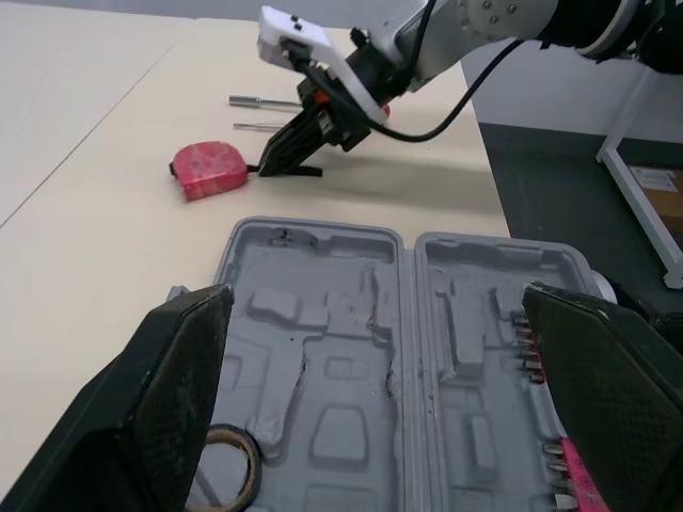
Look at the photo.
How many m is the red tape measure from the camera along each axis? The axes are x right, y up, z backward; give signed x, y, z.
(-0.105, 0.070, -0.336)
so where's the tape roll relative to the camera? x, y, z please, in m, axes x right, y up, z backward.
(-0.055, -0.096, -0.199)
